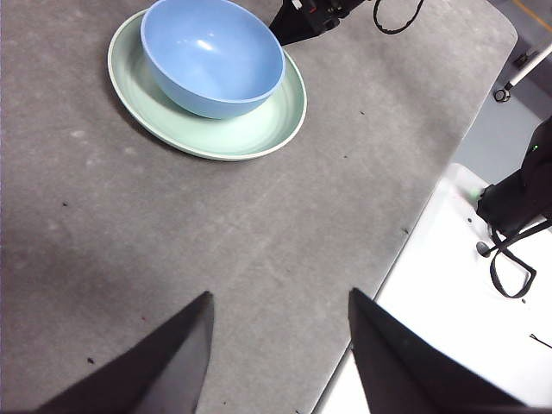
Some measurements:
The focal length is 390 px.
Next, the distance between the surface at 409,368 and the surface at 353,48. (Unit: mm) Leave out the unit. 546
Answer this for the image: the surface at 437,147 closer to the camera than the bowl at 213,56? no
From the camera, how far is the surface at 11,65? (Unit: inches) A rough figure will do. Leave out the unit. 14
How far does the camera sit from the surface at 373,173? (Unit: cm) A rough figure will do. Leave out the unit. 46
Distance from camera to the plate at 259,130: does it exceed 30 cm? yes
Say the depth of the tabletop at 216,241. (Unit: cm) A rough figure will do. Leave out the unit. 35
